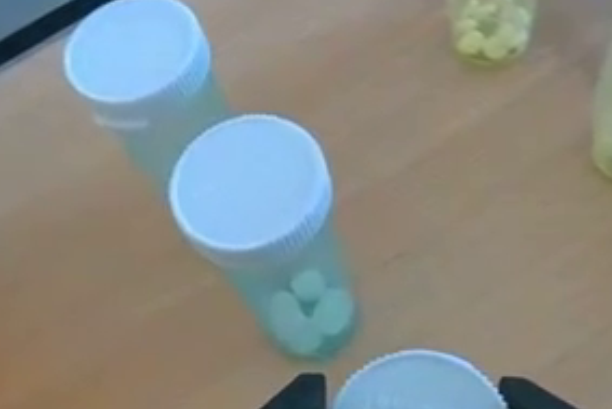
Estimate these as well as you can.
Q1. Would the small white-capped medicine bottle at [251, 176] go between two walls 0.46 inches apart?
A1. no

Q2. What's the distance to the small white-capped medicine bottle at [251, 176] from the camera position? (Unit: inches)
A2. 4.7 inches

